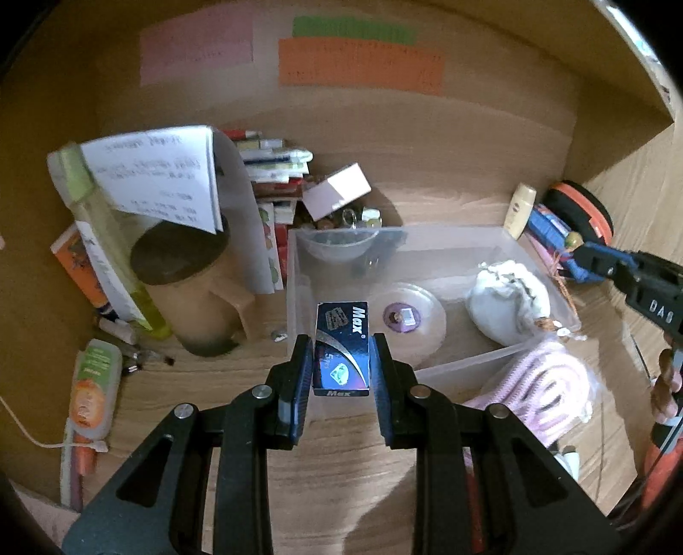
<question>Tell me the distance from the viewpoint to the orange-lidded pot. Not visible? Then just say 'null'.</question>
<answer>null</answer>
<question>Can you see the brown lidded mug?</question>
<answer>Yes.</answer>
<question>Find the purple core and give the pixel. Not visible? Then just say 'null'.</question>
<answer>406,318</answer>
